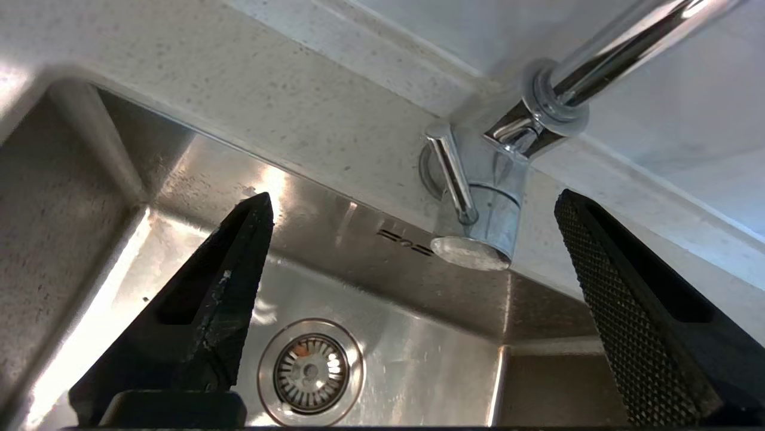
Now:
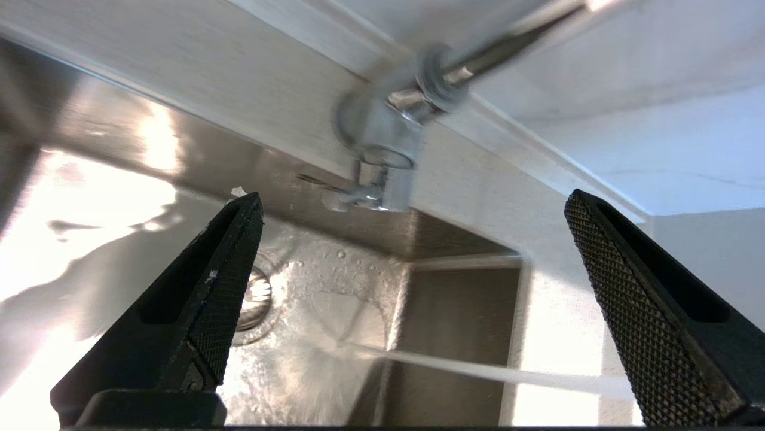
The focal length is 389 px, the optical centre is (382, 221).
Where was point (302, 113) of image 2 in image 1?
[384, 160]
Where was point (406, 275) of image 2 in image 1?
[501, 360]
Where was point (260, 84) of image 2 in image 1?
[341, 131]
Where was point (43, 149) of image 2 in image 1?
[144, 211]
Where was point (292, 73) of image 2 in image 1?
[375, 120]
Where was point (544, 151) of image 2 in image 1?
[680, 202]
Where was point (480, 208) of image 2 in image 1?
hidden
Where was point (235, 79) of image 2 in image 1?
[316, 126]
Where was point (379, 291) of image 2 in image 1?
[469, 379]
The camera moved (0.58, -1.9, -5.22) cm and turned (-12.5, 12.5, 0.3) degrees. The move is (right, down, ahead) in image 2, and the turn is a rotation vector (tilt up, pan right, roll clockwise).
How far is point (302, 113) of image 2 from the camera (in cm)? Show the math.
Same point in image 1: (384, 160)
Lens distortion: small
With the camera's turn undone = (384, 160) rotated by (12.5, -12.5, -0.3) degrees = (294, 66)
Shift in y = 66 - 113 = -47 px
Pixels from centre = 66 - 221 = -155 px
Depth = (focal length * move down - pixels from centre * move ahead) / shift = (389 * (-1.9) - (-155) * (-5.22)) / (-47) = (-739.1 - 809.1) / (-47) = -1548.2 / (-47) = 32.9 cm
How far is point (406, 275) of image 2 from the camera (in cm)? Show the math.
Same point in image 1: (501, 360)
Lens distortion: small
With the camera's turn undone = (501, 360) rotated by (12.5, -12.5, -0.3) degrees = (409, 266)
Shift in y = 266 - 275 = -9 px, too small to triangulate
Depth ~ 61.1 cm
